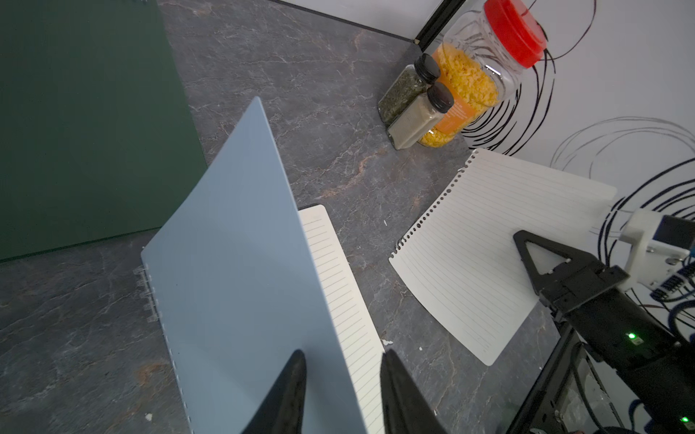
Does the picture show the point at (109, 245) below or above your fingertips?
above
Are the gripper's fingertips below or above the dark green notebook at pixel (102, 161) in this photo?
below
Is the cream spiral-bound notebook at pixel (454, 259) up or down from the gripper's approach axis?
down
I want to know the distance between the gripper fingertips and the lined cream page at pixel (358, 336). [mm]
about 202mm
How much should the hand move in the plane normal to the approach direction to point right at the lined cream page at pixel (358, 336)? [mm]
right by 15mm and down by 153mm
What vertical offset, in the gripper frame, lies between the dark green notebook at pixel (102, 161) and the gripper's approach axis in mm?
up by 34mm
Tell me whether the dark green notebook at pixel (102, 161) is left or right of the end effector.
left
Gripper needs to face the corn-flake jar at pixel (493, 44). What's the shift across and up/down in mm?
right by 204mm and up by 139mm
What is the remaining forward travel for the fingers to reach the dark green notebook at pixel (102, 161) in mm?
about 151mm
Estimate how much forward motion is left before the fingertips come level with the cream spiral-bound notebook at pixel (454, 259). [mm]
about 234mm
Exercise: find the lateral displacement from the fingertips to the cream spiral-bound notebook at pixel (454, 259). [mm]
right by 162mm
